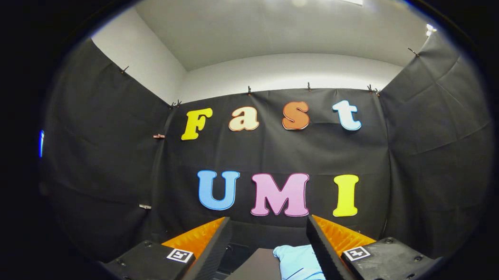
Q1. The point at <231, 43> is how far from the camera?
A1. 189.7 cm

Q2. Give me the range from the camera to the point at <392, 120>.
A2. 75.9 cm

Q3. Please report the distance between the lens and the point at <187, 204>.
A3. 98.9 cm

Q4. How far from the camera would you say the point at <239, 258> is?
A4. 47.7 cm

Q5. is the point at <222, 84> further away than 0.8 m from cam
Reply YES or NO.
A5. YES

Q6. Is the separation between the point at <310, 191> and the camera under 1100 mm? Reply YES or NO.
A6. YES

